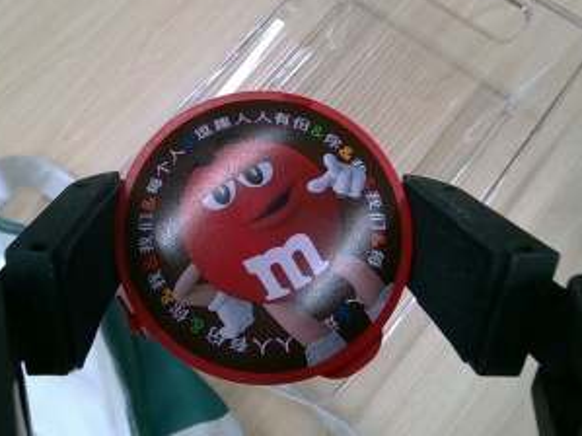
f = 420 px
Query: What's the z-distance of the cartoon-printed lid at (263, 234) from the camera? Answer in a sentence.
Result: The cartoon-printed lid at (263, 234) lies at roughly 3.1 in from the camera.
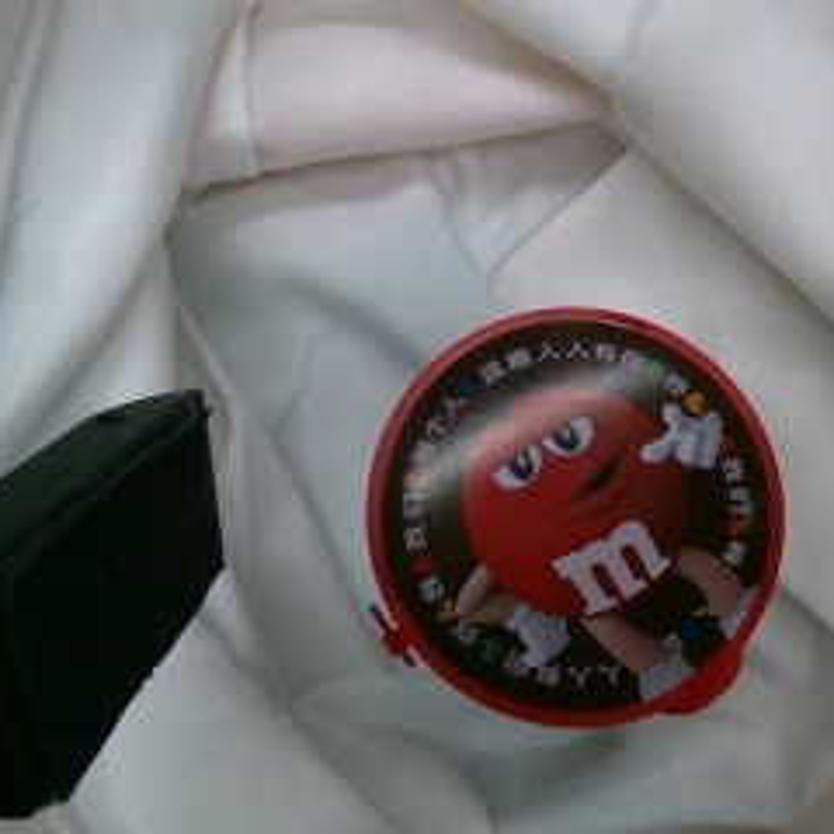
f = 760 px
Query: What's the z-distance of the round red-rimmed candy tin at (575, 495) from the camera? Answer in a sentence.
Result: The round red-rimmed candy tin at (575, 495) lies at roughly 4.4 in from the camera.
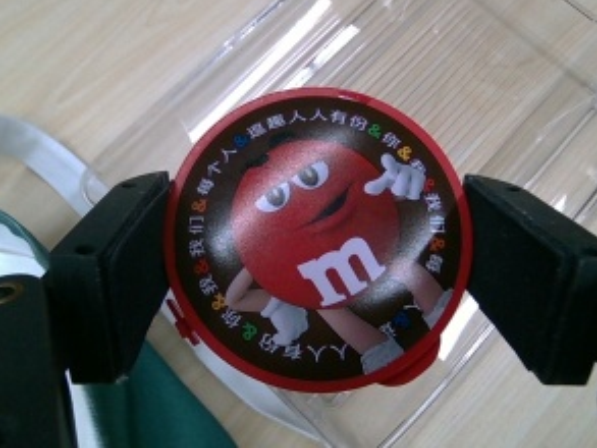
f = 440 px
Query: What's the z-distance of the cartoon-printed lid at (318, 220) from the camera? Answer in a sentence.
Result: The cartoon-printed lid at (318, 220) lies at roughly 3.2 in from the camera.
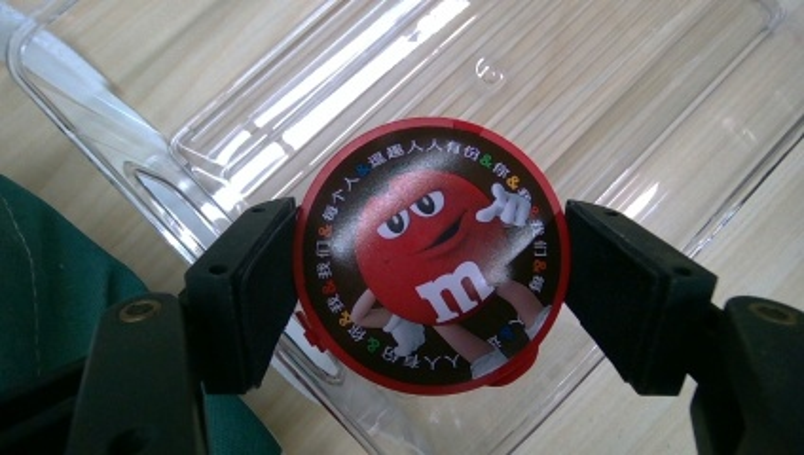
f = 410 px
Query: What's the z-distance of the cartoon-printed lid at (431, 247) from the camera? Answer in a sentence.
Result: The cartoon-printed lid at (431, 247) lies at roughly 3.2 in from the camera.
